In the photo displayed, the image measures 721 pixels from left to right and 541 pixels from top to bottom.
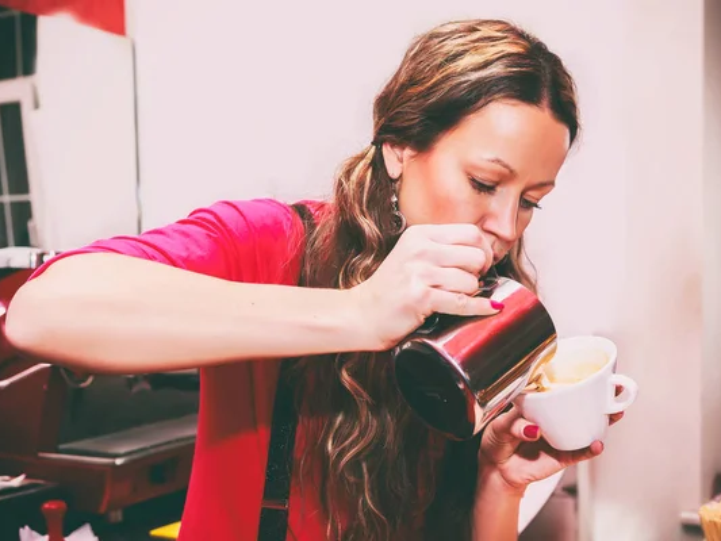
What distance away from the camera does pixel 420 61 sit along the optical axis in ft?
3.15

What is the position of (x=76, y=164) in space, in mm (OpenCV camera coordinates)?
(-778, -291, 2156)

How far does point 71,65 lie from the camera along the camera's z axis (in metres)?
2.14

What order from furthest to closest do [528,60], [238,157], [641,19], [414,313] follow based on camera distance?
[238,157] → [641,19] → [528,60] → [414,313]

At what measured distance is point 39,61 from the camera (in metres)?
2.10

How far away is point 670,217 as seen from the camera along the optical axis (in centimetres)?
157

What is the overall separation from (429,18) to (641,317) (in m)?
0.79

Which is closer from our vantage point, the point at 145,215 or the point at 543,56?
the point at 543,56

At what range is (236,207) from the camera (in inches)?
36.1

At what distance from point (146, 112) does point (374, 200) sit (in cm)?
135

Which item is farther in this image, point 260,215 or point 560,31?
point 560,31

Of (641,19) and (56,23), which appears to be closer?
(641,19)

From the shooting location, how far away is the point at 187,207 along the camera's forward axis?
2120 millimetres

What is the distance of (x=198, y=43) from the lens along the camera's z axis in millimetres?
2065

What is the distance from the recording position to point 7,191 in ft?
6.74

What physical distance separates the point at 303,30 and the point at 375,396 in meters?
1.19

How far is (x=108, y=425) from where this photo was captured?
1.94 m

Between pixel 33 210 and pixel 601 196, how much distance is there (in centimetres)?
146

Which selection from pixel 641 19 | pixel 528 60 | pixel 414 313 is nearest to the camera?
pixel 414 313

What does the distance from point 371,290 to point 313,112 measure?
1.27 metres

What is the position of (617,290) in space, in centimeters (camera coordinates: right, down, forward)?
(52, 4, 158)

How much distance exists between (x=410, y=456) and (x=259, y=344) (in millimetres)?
413

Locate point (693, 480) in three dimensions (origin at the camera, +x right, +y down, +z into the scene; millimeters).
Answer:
(688, 435, 1615)
